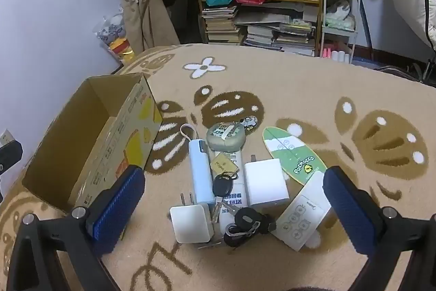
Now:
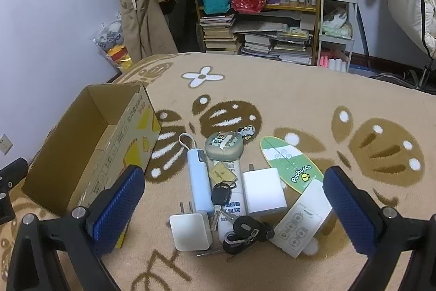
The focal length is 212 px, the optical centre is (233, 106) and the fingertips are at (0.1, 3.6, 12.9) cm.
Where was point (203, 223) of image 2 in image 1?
[204, 215]
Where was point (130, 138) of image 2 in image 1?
[130, 129]
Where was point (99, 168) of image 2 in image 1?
[99, 159]
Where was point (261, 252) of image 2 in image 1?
[263, 244]
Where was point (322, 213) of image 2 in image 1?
[324, 206]
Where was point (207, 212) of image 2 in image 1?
[208, 204]
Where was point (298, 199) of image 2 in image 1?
[301, 191]
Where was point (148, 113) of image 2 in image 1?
[149, 104]
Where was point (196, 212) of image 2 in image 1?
[197, 203]
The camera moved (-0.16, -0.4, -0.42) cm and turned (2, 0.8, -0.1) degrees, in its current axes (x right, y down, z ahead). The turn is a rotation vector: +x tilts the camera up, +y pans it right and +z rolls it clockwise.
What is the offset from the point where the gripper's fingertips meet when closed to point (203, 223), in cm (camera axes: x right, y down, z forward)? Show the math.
Match in image 1: (204, 215)
Lens distortion: too large to triangulate
Estimated depth ~ 22.3 cm
Right of the camera ~ -3.5 cm
Down from the camera ~ 14.0 cm
From the fingertips = (right, down, depth) - fingertips = (-3.5, 14.0, 22.3) - (0.1, 3.6, 12.9) = (-3.6, 10.4, 9.4) cm
If I closed now, would that point be between the fingertips? no
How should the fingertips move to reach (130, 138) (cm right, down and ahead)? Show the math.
Match in image 1: (130, 129)
Lens distortion: too large to triangulate
Estimated depth ~ 28.6 cm
Right of the camera ~ -15.4 cm
Down from the camera ~ 4.8 cm
From the fingertips = (right, down, depth) - fingertips = (-15.4, 4.8, 28.6) - (0.1, 3.6, 12.9) = (-15.5, 1.2, 15.7) cm
If I closed now, would that point be between the fingertips? no
